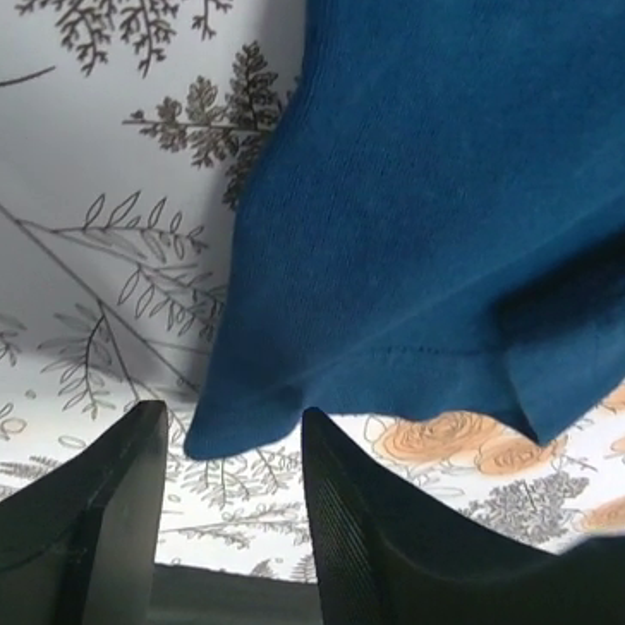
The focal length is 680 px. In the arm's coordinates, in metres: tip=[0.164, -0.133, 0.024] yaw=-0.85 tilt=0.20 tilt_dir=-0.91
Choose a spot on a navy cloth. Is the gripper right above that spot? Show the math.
Navy cloth: at (524, 179)
Where the gripper would land: (227, 415)
Offset right in the image ≈ 0.049 m
Offset up in the image ≈ 0.058 m
Image right, in the arm's axes = (cos(yaw), sin(yaw)) = (cos(-0.85), sin(-0.85)) = (0.660, -0.751)
Image up, in the arm's axes = (-sin(yaw), cos(yaw)) = (0.751, 0.660)
Move = offset right · image right + offset up · image up = 0.049 · (0.660, -0.751) + 0.058 · (0.751, 0.660) = (0.076, 0.001) m
New position = tip + move = (0.164, -0.133) + (0.076, 0.001) = (0.240, -0.132) m
Distance to move = √(0.076² + 0.001²) = 0.076 m
Lined up (within 0.02 m)? 0.076 ≥ 0.02, so no
